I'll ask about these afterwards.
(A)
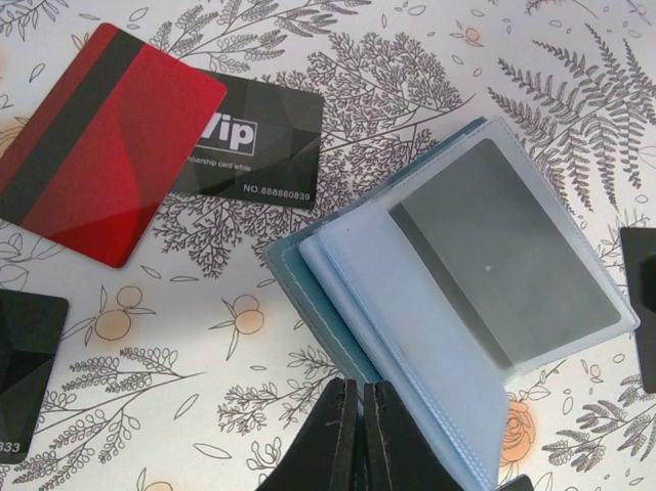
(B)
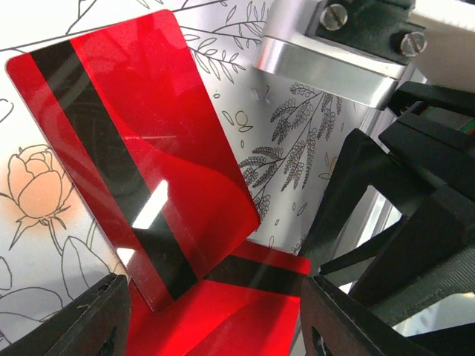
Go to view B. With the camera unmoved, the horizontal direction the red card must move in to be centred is right.
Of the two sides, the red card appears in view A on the left.
